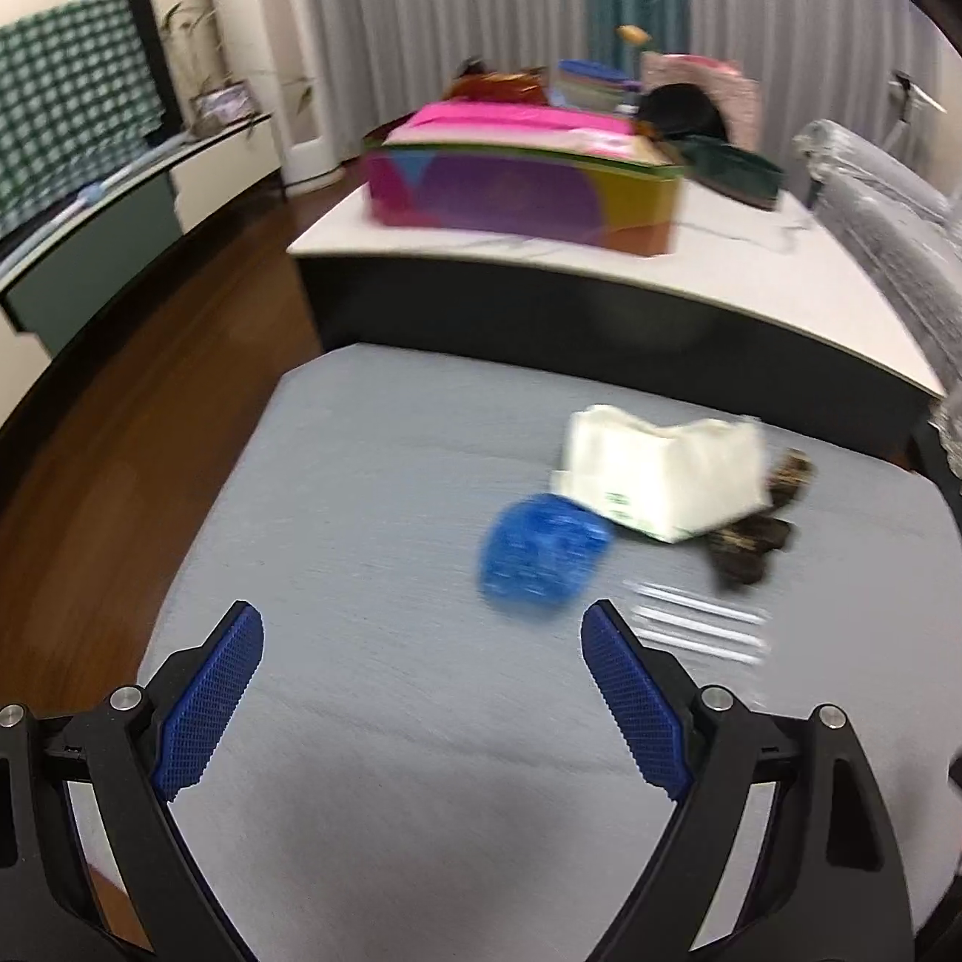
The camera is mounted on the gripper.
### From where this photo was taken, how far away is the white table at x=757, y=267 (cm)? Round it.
27

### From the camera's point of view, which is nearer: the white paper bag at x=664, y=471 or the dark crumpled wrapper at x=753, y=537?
dark crumpled wrapper

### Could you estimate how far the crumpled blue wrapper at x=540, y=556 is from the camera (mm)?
224

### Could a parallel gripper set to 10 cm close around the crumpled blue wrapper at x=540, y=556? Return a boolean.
true

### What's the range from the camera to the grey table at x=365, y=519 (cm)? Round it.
29

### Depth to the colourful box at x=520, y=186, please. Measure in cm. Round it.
26

